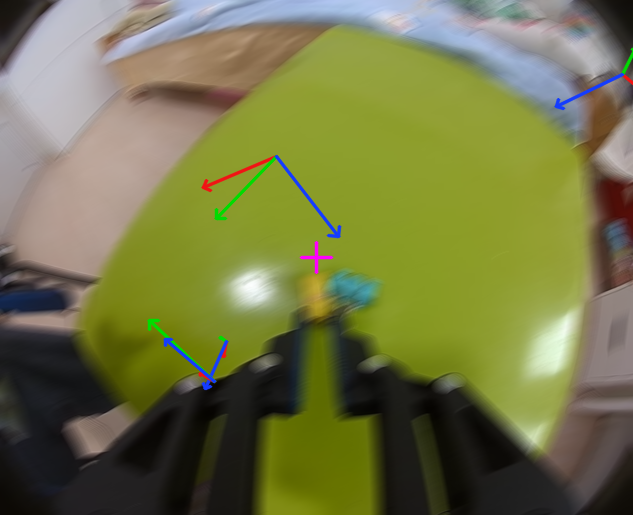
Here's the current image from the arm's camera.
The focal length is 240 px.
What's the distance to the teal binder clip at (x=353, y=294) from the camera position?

5.2 in

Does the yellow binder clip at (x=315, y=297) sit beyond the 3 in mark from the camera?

yes

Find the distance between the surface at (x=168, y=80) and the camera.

26.4 in

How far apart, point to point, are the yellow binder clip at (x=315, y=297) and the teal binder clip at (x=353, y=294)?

0.9 in

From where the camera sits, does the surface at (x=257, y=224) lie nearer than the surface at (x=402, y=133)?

yes

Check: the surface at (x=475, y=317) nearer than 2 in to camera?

no

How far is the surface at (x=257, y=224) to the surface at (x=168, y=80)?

41.3 in

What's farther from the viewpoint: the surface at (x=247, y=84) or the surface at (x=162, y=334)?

the surface at (x=247, y=84)

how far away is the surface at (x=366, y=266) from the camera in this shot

5.9 in

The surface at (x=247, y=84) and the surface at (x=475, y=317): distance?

29.7 in

